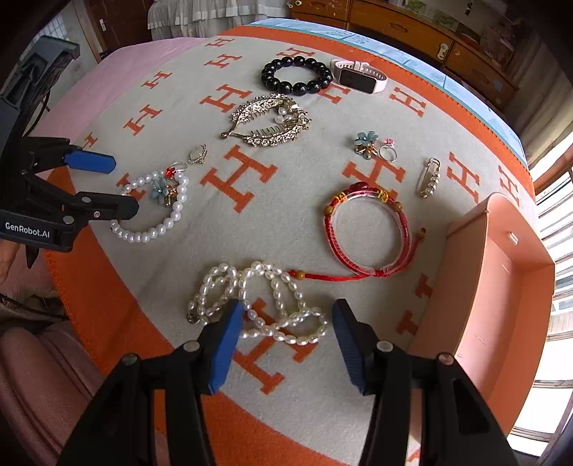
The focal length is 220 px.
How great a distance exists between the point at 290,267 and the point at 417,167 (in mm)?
143

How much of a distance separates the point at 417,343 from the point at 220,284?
0.13 meters

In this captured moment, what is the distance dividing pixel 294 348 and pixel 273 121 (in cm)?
18.1

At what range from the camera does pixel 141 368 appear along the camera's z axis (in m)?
0.06

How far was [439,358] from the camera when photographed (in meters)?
0.06

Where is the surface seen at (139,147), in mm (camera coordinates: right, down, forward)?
(-152, -102, 170)

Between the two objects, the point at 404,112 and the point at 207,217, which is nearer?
the point at 207,217

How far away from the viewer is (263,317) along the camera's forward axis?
12.4 cm

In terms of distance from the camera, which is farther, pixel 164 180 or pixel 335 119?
pixel 335 119

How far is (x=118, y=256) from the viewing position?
0.14 metres

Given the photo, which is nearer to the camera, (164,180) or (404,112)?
(164,180)

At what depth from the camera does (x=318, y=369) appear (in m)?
0.12

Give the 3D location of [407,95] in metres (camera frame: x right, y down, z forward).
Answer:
(0.155, -0.195, 0.199)

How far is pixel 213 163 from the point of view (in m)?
0.16

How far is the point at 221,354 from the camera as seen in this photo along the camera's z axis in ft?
0.25

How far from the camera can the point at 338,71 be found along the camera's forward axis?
0.18 meters

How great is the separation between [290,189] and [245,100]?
12.2 centimetres

